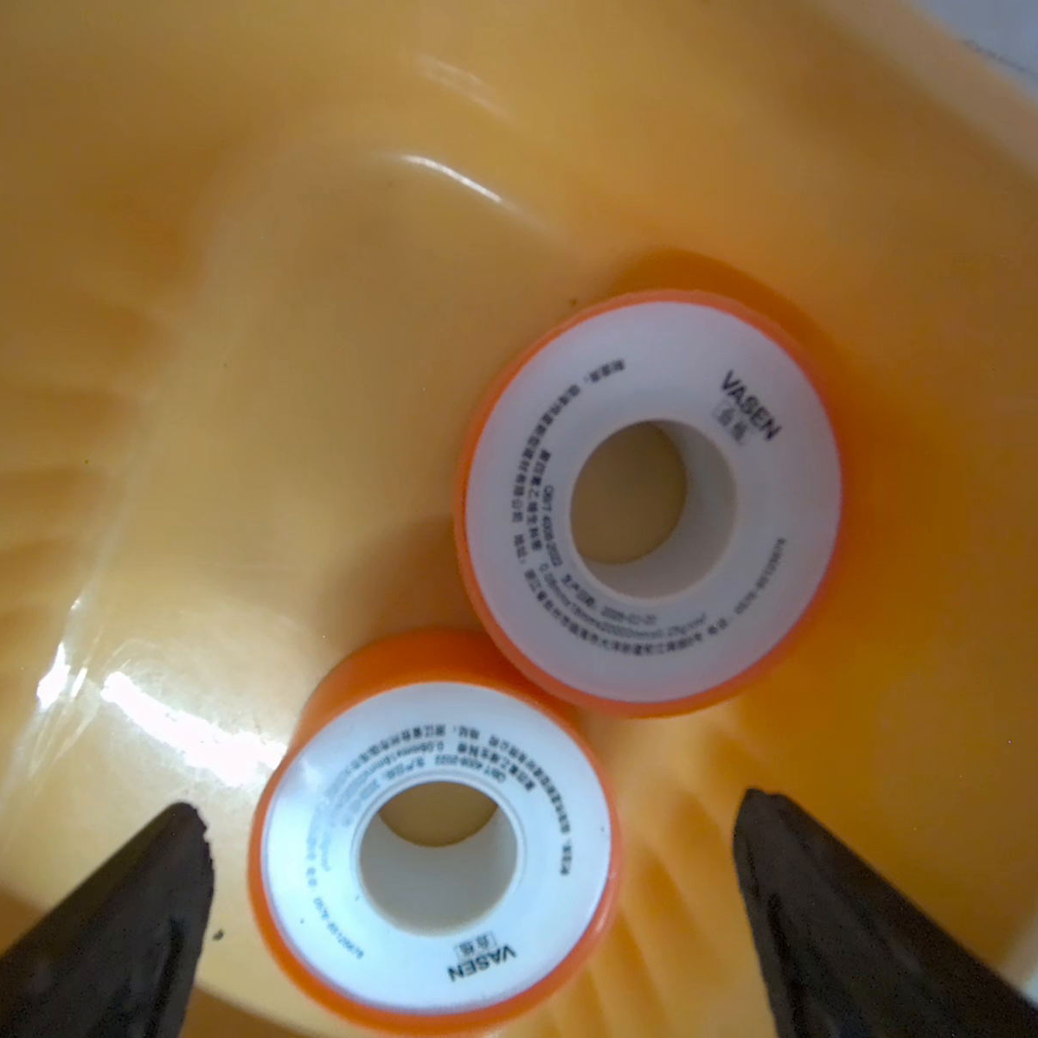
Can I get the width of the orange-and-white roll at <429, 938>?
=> 7 cm
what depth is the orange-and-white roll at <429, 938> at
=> 12 cm
